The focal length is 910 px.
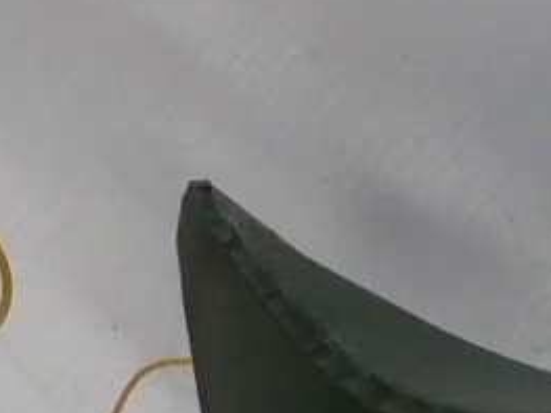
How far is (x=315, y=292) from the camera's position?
0.102m

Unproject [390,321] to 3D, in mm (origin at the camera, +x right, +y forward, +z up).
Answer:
(10, 96, -11)

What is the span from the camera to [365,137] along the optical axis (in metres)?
0.263

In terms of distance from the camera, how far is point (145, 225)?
10.92 inches

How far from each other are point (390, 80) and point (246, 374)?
169 millimetres

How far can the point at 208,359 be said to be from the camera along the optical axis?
5.04 inches

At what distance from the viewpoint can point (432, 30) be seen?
10.20 inches

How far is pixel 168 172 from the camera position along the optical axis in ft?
0.905

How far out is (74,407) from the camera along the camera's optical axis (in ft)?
0.928

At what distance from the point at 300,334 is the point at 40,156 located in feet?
0.696

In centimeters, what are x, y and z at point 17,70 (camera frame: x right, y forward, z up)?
(-8.5, 28.7, 4.5)

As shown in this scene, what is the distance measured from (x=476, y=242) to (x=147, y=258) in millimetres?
92

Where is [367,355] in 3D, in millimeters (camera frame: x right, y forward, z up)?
(7, 84, -12)

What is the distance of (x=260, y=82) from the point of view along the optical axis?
0.269 m

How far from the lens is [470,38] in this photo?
25.7 centimetres

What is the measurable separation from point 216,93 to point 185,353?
78 millimetres

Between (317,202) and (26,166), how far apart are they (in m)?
0.094
